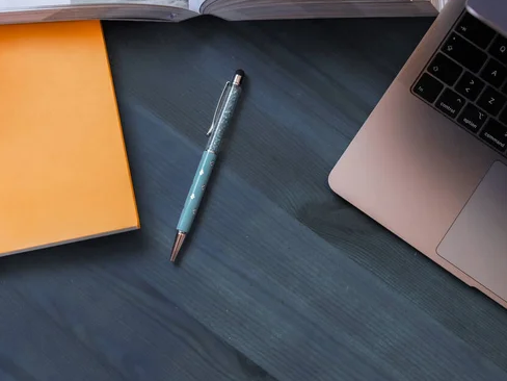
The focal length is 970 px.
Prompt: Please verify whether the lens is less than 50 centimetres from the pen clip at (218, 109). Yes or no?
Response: no

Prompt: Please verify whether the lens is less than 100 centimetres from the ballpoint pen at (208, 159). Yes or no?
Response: yes

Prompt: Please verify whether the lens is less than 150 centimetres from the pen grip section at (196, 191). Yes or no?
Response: yes

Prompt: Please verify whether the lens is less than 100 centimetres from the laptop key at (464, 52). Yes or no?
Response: yes

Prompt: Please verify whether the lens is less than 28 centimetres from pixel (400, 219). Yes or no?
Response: no

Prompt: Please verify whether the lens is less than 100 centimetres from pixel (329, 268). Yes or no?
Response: yes

